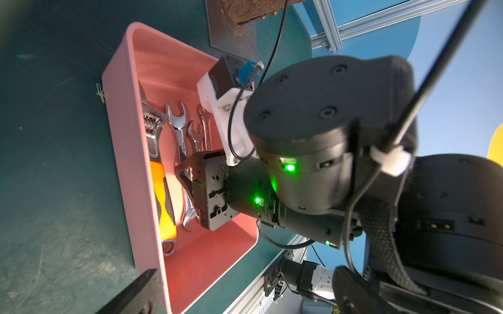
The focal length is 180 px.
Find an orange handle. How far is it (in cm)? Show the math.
Position in the image: (163, 197)
Opposite edges: (158, 162), (169, 239)
Span in pixels = √((169 - 158)² + (239 - 162)²) = 78 px
Physical span ≈ 9.1 cm
Depth = focal length · physical span / span in pixels = 180 · 9.1 / 78 = 21.0 cm
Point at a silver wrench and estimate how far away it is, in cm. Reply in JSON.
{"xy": [177, 121], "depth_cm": 23.2}
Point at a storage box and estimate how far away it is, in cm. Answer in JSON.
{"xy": [152, 58], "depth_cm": 16.2}
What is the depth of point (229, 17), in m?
0.295
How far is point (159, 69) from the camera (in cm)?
18.4
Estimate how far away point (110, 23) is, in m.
0.172
